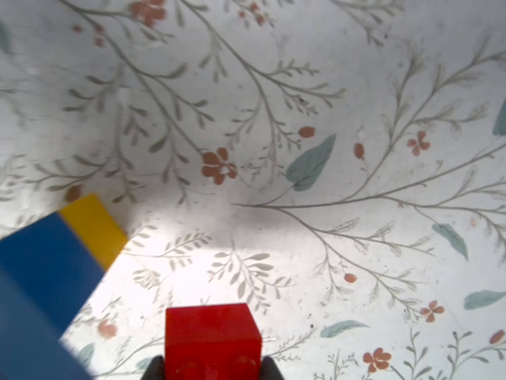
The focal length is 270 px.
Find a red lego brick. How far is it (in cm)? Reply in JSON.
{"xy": [212, 342], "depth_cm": 8.3}
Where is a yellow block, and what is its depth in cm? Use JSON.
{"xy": [86, 215], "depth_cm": 13.3}
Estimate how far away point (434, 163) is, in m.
0.149
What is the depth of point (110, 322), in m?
0.165
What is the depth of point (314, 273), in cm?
16.3
